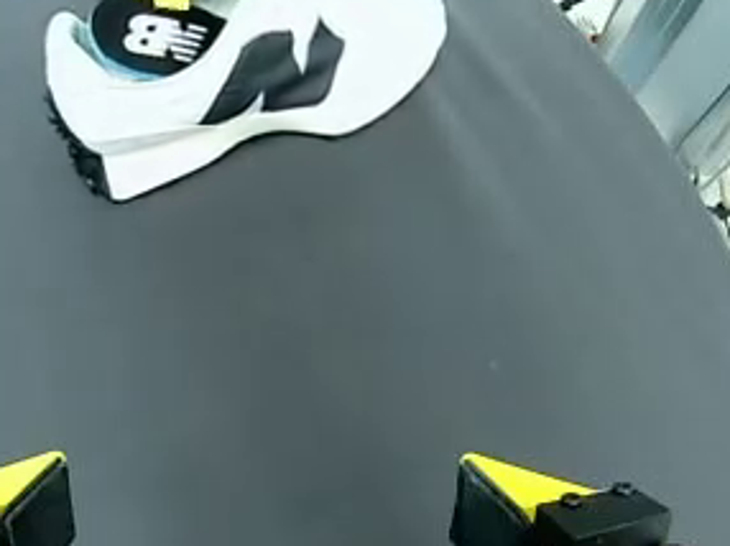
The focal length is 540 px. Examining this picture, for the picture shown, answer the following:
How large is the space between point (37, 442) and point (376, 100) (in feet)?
1.016

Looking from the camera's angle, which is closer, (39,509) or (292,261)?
(39,509)

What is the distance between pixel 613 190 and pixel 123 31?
0.366 m

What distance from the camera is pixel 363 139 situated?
1.213 ft

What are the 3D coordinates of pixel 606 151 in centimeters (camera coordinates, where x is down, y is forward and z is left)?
(-9.7, 41.1, -20.4)

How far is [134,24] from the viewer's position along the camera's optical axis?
25.6 centimetres

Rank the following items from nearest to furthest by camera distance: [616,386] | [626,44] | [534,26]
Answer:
[616,386], [534,26], [626,44]

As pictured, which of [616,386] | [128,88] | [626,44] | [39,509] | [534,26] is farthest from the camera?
[626,44]

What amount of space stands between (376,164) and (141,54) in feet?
0.561

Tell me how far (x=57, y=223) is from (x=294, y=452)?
20.8cm

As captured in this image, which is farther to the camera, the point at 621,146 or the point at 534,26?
the point at 534,26

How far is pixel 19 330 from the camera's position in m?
0.274

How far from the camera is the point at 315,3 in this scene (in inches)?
11.77

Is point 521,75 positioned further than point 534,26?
No

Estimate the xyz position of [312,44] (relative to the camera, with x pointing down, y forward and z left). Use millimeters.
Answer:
(-141, 312, 29)

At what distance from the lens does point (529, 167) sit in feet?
1.269

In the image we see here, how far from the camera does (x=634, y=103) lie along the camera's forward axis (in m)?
0.445

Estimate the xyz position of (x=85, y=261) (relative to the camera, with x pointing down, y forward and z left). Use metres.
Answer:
(-0.007, 0.299, 0.170)

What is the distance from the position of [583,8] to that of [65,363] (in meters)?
1.280

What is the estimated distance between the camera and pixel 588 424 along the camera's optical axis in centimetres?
31.7

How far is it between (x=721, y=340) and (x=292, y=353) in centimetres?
33.7

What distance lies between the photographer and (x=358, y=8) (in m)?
0.325

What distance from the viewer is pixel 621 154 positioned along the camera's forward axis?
41.3cm
